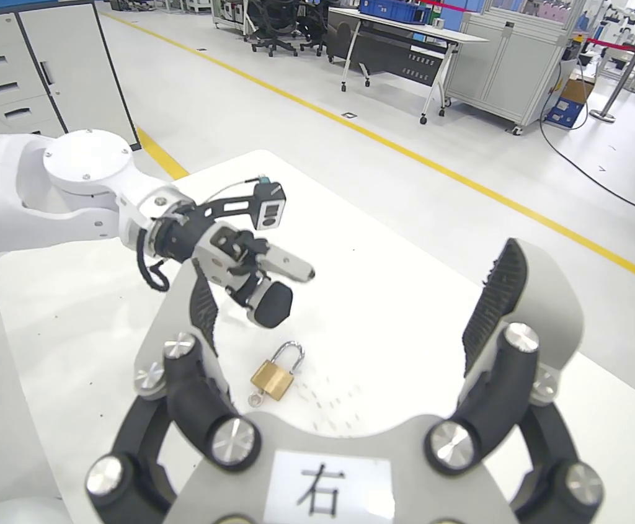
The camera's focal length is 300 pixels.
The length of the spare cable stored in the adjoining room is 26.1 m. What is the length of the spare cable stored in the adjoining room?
The spare cable stored in the adjoining room is 26.1 m long.
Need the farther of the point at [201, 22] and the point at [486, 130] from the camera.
The point at [201, 22].
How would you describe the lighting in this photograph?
Bright, indoor lighting.
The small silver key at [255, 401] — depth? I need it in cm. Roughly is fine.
~38 cm.
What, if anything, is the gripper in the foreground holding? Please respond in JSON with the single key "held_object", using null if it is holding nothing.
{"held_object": null}
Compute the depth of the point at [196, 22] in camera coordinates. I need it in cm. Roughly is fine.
~557 cm.
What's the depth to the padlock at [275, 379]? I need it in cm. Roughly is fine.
~39 cm.
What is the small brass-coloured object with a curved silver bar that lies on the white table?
It is a padlock.
